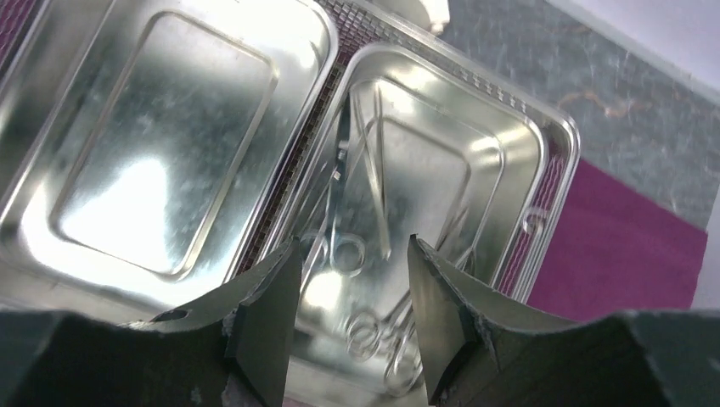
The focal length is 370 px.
Input: How far does the matte purple cloth at [623, 259] sit to either side of the jaws?
Output: Right by 249 millimeters
Input: You're trying to reach the tray at [160, 91]. Move left or right?
Output: Left
Input: Tell me the along-axis distance from the gripper's tips to the matte purple cloth at [623, 259].
Output: 94 millimeters
